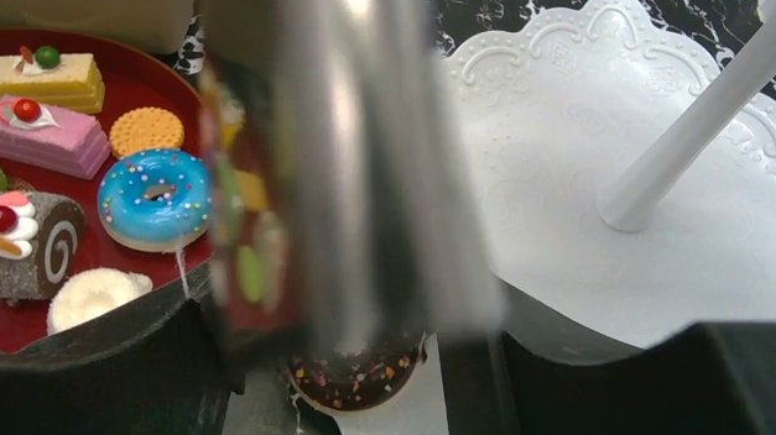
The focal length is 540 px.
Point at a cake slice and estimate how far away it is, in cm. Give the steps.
Location: (51, 137)
Edge pixels: (36, 165), (51, 105)
Apparent size = sqrt((51 - 36)^2 + (165 - 105)^2) = 62 px
Real size: about 4.0 cm
Distance from the camera = focal length * real size / apparent size = 540 * 4.0 / 62 = 34.8 cm
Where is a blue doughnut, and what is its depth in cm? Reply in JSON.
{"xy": [156, 187], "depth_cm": 31.5}
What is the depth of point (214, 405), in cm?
10.6
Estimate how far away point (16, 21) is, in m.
0.386
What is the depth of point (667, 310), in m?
0.191
